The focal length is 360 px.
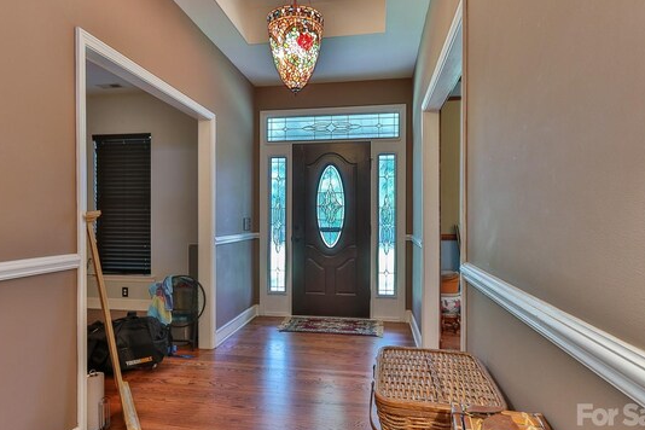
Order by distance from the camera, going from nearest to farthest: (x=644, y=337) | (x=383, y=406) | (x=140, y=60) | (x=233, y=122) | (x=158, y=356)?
1. (x=644, y=337)
2. (x=383, y=406)
3. (x=140, y=60)
4. (x=158, y=356)
5. (x=233, y=122)

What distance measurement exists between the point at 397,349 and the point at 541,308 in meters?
0.73

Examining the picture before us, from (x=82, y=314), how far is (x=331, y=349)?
83.7 inches

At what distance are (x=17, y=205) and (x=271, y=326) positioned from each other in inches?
116

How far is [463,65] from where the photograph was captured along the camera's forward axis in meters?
1.69

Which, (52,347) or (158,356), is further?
(158,356)

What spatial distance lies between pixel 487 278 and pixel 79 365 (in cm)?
202

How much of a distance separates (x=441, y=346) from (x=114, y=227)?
392 cm

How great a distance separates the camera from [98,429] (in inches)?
78.7

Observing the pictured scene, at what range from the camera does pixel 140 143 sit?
4377 mm

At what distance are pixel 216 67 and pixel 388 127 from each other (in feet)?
6.74

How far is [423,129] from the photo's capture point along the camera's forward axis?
3.16 meters

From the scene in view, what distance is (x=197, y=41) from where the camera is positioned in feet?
10.2

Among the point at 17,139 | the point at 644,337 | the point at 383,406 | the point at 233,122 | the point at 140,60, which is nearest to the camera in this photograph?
the point at 644,337

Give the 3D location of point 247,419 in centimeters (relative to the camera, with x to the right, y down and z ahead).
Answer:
(-46, 123, 218)

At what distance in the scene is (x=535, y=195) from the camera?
3.22 ft

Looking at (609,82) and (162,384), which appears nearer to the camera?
(609,82)

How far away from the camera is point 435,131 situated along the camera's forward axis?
3102 millimetres

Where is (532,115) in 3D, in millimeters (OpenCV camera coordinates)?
(568, -271, 1003)

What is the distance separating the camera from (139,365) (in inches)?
109

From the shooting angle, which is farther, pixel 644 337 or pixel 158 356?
pixel 158 356

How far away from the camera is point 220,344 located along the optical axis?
346 centimetres

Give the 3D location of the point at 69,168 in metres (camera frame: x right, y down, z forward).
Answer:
(-1.29, -0.24, 1.83)
